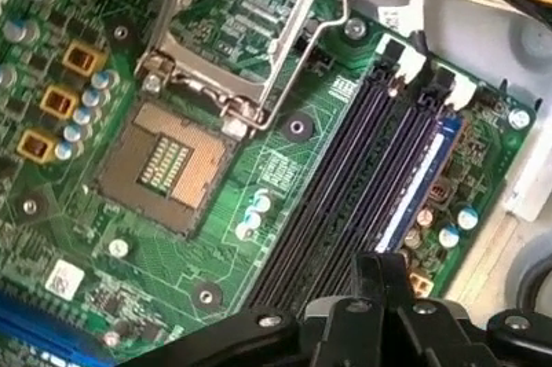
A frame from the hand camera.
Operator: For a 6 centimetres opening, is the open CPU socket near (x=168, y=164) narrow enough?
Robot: yes
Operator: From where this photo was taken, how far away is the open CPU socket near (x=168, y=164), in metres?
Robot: Approximately 0.207 metres.
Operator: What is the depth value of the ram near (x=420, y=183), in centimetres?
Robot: 20.2 centimetres or so.
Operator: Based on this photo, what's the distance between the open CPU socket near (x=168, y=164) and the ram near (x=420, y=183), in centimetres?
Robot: About 9.5 centimetres apart.
